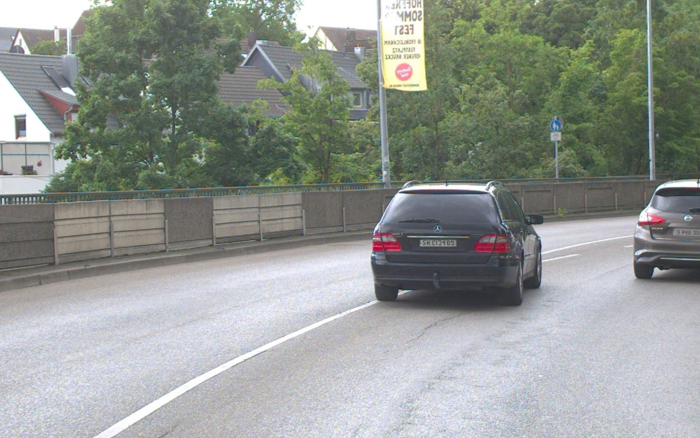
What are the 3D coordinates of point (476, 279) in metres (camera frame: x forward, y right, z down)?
(19.05, 1.44, 0.68)

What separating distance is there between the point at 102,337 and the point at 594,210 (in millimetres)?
34041

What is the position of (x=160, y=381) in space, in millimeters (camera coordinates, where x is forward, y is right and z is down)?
(12886, -1459, 1240)

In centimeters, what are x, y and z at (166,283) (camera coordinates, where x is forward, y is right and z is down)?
(2313, -254, 89)

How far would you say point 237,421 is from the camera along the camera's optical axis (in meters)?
10.9

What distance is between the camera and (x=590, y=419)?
11.3 metres

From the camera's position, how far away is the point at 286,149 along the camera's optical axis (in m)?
45.5

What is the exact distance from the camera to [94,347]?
15.1m

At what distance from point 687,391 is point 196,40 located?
33.6 meters

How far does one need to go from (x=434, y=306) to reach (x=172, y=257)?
7.71 m

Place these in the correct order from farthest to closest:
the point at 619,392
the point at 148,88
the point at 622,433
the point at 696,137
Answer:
1. the point at 696,137
2. the point at 148,88
3. the point at 619,392
4. the point at 622,433

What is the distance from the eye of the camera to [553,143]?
220ft

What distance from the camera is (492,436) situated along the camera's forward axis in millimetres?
10599

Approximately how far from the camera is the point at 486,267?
755 inches

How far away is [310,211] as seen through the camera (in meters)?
33.8

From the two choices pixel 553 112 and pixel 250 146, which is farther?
pixel 553 112

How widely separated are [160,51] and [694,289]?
24853 mm

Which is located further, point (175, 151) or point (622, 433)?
point (175, 151)

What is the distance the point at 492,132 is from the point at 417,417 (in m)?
53.9

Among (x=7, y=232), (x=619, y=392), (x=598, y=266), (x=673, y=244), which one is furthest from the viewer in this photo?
(x=598, y=266)

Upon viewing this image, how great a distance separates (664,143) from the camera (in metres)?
67.5

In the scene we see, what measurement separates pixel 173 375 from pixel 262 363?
3.46ft

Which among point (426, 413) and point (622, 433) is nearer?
point (622, 433)
